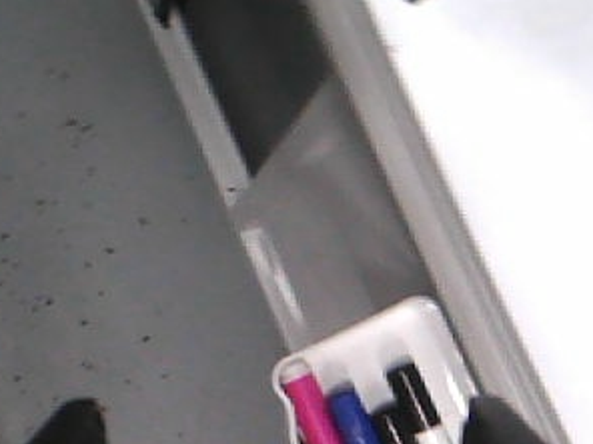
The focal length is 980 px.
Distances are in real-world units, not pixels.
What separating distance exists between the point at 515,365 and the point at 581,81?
0.090 meters

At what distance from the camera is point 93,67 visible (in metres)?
1.137

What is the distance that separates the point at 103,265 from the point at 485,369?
32.62 inches

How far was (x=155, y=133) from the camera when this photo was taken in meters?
1.133

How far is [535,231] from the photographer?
0.967 feet

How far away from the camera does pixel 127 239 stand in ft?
3.615

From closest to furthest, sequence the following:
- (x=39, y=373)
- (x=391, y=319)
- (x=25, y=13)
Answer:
(x=391, y=319), (x=39, y=373), (x=25, y=13)

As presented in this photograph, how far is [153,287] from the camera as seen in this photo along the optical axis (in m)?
1.096

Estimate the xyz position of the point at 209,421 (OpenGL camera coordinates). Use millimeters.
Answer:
(-96, -218, -1081)

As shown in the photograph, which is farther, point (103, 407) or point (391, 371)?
point (103, 407)

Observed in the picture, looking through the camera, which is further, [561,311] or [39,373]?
[39,373]

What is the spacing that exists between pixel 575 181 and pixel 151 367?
84.7 centimetres

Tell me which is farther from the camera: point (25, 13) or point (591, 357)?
point (25, 13)

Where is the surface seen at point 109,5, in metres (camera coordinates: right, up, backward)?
(-0.221, 0.257, -1.156)

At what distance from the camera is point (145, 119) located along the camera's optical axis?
3.723 ft

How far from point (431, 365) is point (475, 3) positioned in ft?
0.684

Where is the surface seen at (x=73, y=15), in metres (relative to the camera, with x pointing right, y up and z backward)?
(-0.261, 0.243, -1.146)

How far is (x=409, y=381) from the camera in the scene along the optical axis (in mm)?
457

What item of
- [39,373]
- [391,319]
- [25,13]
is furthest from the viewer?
[25,13]

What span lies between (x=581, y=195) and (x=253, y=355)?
0.844m

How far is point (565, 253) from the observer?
291 mm

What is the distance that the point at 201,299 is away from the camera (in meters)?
1.104
